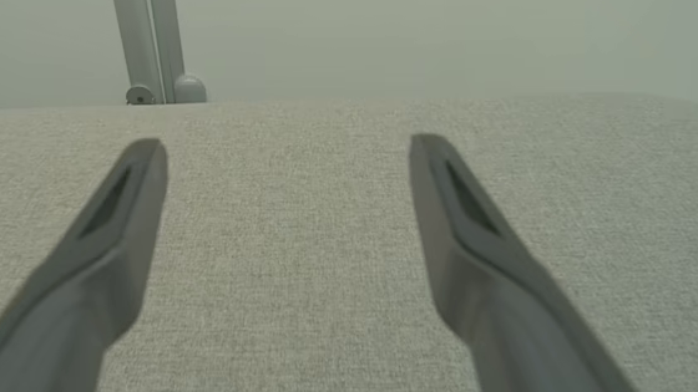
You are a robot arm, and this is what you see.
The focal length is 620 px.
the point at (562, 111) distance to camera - 45.6 centimetres.
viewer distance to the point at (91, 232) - 8.7 centimetres.
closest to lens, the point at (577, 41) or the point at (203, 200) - The point at (203, 200).
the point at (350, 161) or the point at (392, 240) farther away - The point at (350, 161).
